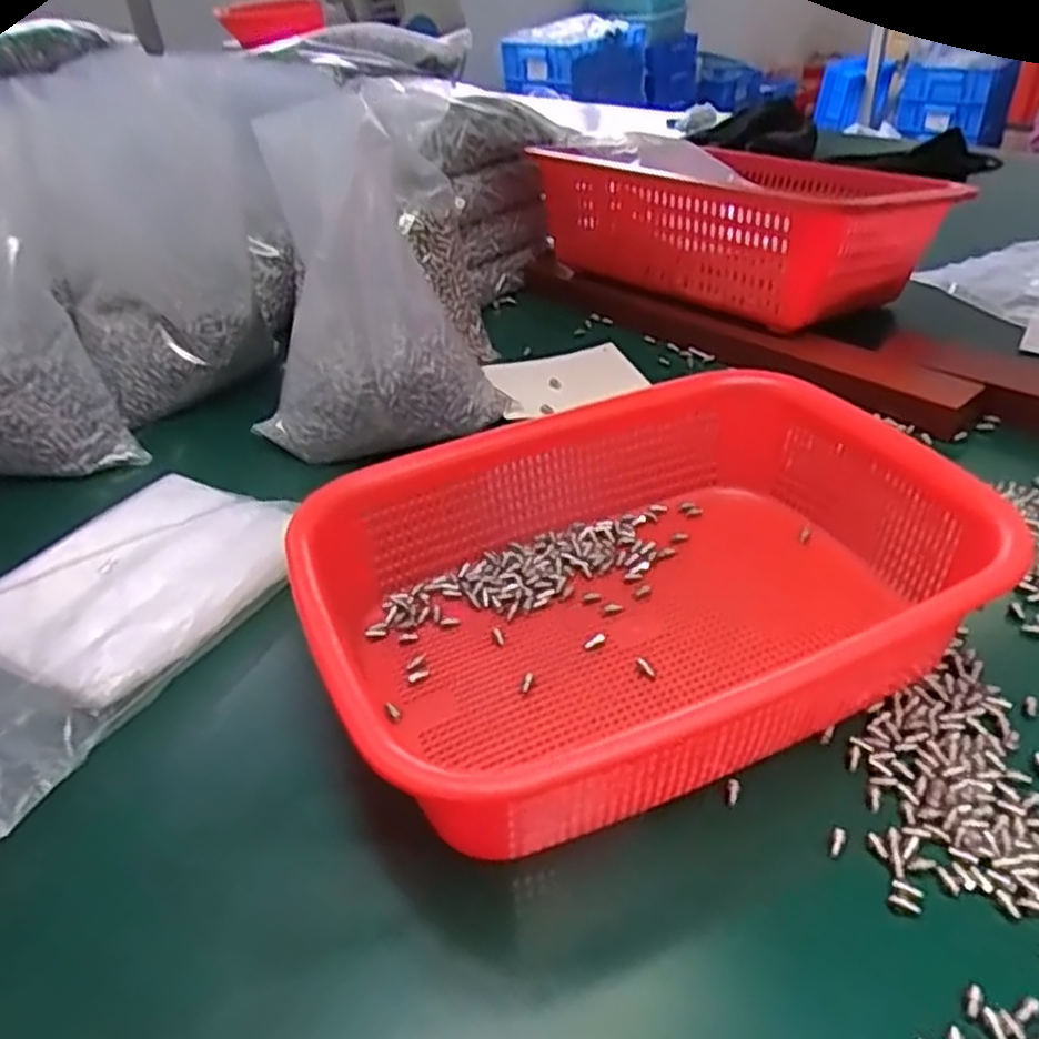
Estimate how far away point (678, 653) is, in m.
0.343
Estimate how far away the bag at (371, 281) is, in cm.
50.1
